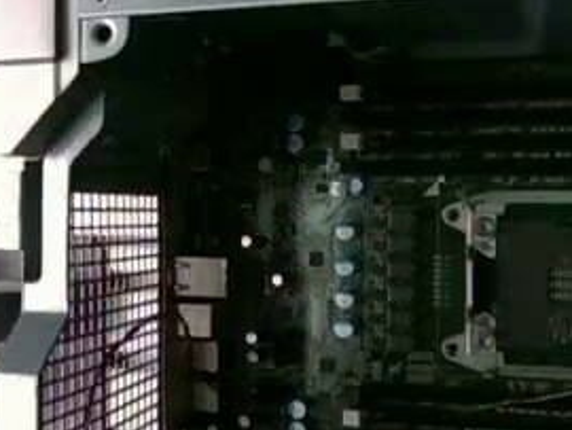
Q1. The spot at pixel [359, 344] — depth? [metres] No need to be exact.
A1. 0.32 metres

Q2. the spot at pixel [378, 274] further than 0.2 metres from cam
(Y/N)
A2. Y

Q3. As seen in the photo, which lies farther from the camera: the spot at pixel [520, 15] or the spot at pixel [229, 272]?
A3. the spot at pixel [229, 272]

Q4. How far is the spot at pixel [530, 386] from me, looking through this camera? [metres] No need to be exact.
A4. 0.31 metres

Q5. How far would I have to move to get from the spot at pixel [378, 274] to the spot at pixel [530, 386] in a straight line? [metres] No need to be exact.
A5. 0.07 metres

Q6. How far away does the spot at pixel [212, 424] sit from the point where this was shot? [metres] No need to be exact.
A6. 0.33 metres

